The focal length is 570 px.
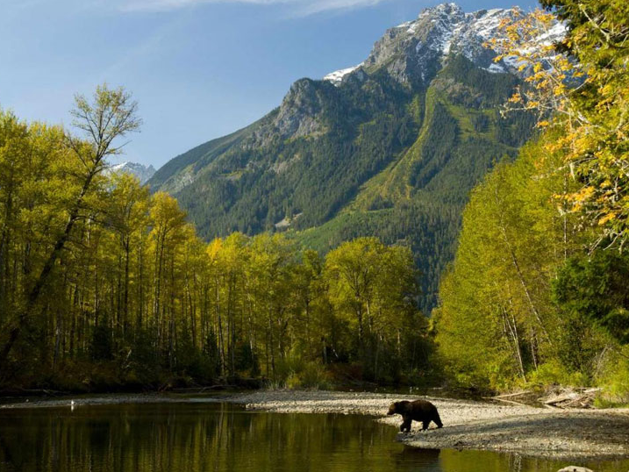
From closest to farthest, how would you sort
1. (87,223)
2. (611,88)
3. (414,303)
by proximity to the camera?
(611,88)
(87,223)
(414,303)

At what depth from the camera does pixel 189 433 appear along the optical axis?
19113 mm

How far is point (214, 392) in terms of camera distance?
1713 inches

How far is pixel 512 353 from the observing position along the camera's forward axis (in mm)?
39407

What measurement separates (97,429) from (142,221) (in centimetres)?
2755

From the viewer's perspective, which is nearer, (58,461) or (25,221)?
(58,461)

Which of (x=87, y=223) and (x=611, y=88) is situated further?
(x=87, y=223)

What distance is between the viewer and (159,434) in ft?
61.2

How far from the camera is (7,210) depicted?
32.4m

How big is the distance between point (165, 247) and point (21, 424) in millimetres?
29015

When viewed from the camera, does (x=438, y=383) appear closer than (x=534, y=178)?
No

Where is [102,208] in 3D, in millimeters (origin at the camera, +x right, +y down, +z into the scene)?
(-12579, -1632, 34097)

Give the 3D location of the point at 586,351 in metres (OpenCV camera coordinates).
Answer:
(14.98, 6.36, 31.18)

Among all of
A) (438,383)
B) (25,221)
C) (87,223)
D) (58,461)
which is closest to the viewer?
(58,461)

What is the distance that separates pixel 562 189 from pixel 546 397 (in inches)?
464

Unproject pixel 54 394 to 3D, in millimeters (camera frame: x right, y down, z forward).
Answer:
(-14934, 9115, 33051)

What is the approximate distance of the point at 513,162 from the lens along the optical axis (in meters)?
46.9

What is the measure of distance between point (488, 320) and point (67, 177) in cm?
3005

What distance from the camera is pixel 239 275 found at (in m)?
59.5

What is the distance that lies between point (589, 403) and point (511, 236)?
36.3 feet

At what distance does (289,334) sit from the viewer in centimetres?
6809

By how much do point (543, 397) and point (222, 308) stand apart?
119 feet

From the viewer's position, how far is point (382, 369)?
59.5 meters
